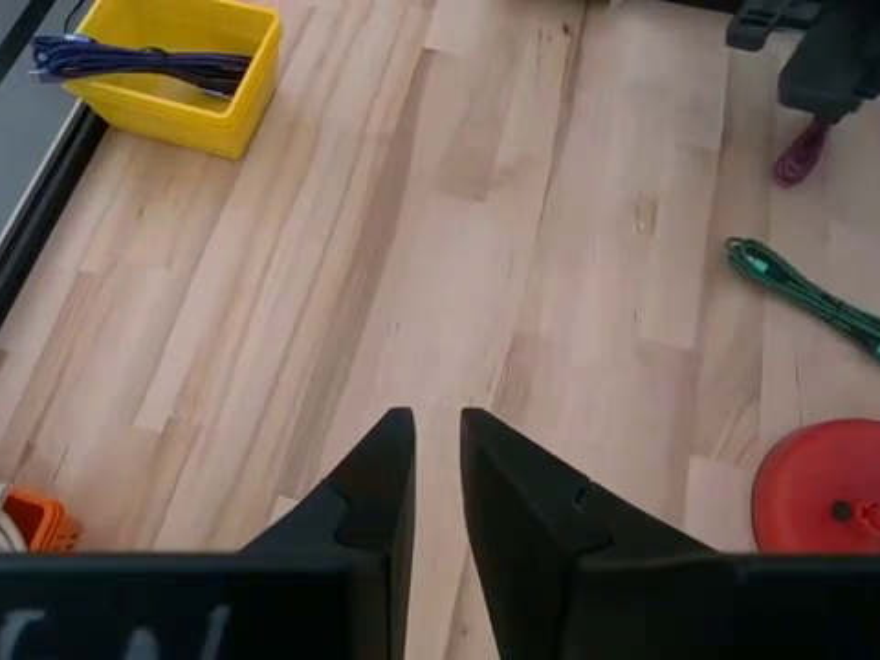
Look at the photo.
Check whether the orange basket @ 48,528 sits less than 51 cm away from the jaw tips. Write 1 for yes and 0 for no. 1
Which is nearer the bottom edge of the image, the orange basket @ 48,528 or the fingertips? The orange basket @ 48,528 is closer to the bottom edge than the fingertips.
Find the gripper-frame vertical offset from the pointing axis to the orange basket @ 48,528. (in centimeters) It's 16.8 cm down in the gripper's frame.
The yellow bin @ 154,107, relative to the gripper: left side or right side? Confirmed: left.
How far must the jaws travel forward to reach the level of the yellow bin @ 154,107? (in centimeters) Estimated 39.6 cm.
